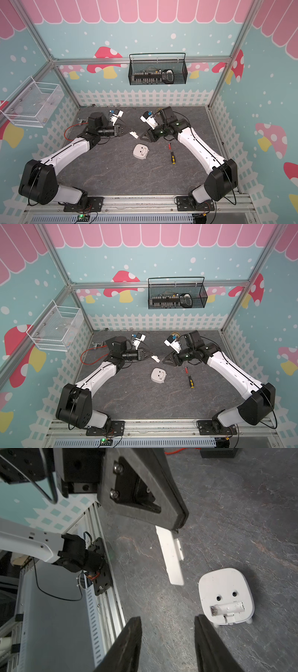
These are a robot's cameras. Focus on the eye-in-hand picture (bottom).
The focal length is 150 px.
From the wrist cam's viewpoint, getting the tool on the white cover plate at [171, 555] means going up.
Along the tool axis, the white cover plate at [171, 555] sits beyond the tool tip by 4.3cm.
